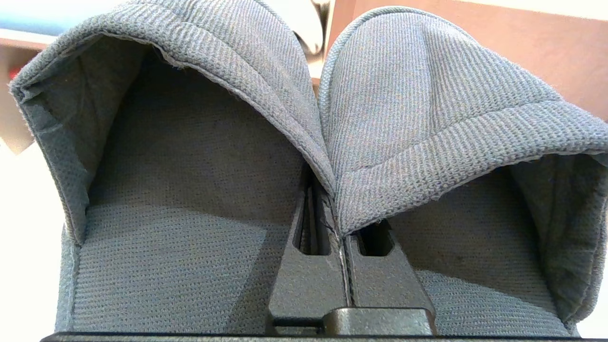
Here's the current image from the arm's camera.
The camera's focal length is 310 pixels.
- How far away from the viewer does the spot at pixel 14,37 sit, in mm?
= 590
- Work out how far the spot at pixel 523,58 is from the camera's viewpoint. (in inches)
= 43.0
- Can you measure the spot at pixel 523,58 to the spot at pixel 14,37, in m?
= 1.447
